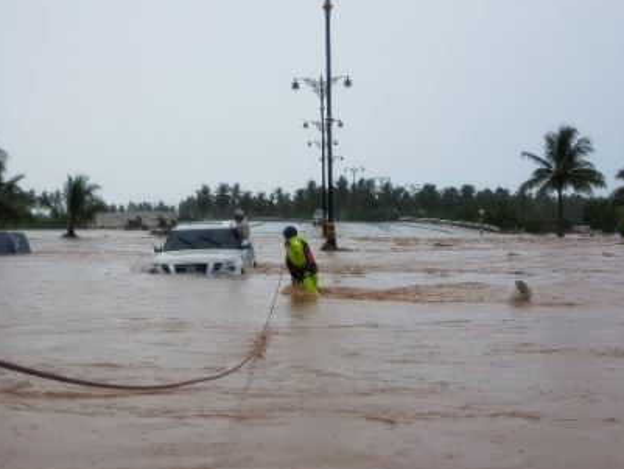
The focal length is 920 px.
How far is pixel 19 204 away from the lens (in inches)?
1812

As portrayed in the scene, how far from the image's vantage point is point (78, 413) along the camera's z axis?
5.94m

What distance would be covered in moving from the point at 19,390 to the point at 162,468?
2.49 metres

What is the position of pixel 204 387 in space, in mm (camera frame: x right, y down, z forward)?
(-815, 1158, 6960)

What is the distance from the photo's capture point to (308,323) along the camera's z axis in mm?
11358

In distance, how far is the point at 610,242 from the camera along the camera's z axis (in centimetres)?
4447

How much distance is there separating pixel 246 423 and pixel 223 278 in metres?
12.2

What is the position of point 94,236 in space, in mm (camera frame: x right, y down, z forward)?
(-15220, 109, 63517)

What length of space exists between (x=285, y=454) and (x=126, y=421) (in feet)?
4.11

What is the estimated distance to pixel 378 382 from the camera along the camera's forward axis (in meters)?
7.32

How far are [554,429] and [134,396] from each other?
9.28ft

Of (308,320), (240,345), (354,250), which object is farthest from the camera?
(354,250)

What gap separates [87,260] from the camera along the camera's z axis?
28189 millimetres

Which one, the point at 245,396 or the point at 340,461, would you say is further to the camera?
the point at 245,396

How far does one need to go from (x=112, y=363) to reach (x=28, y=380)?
117 centimetres

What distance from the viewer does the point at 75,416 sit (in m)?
5.84

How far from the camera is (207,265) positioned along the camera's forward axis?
18035 millimetres

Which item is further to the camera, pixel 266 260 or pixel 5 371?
pixel 266 260

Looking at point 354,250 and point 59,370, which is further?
point 354,250

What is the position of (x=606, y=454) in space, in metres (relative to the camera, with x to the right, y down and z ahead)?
(1.57, 1.18, 5.17)

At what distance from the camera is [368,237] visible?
51.0m

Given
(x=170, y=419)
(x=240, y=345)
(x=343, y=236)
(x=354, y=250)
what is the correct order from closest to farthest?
(x=170, y=419) < (x=240, y=345) < (x=354, y=250) < (x=343, y=236)

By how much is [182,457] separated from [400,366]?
3.49 m
